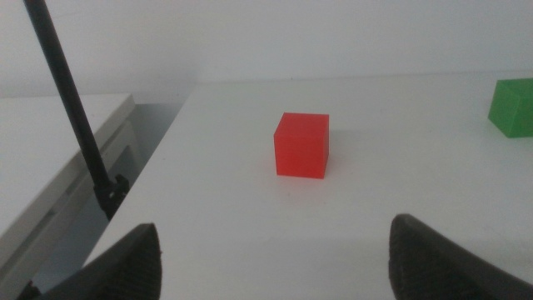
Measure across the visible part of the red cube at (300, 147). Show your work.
Physical size ≈ 6.8 cm
Edge pixels: (300, 177), (302, 114)
Size in pixels = √((302 - 300)² + (177 - 114)²) = 63 px
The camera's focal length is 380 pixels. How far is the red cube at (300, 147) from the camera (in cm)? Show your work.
Depth = focal length × physical size / size in pixels = 380 × 6.8 / 63 = 41.0 cm
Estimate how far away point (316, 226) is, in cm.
33.8
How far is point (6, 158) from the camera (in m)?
0.47
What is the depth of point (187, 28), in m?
0.60
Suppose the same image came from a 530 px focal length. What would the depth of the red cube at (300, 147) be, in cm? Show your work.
Depth = focal length × physical size / size in pixels = 530 × 6.8 / 63 = 57.2 cm
